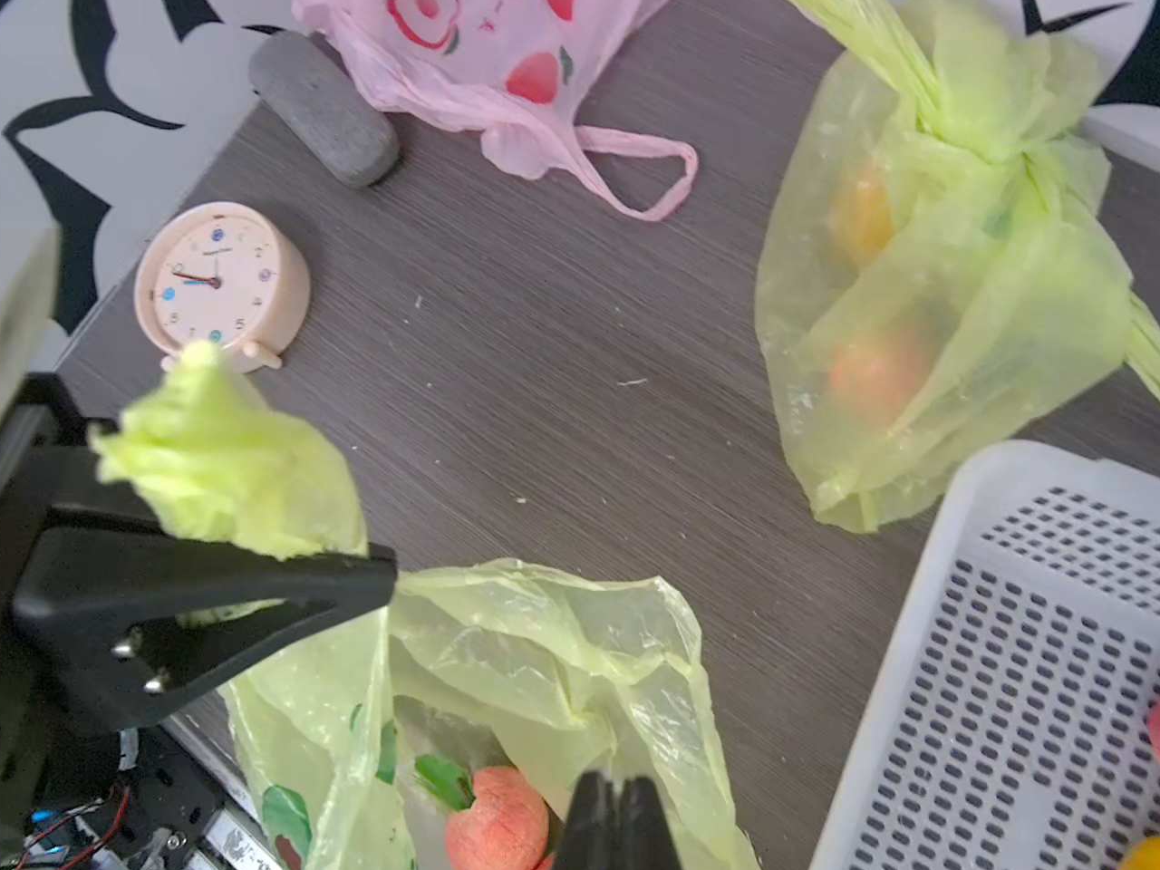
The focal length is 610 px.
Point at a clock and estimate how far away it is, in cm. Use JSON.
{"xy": [224, 288], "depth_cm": 47.2}
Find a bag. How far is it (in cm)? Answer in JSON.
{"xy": [949, 307], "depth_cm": 29.8}
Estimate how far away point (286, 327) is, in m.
0.480
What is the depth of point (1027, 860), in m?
0.362
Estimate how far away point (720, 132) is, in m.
0.480
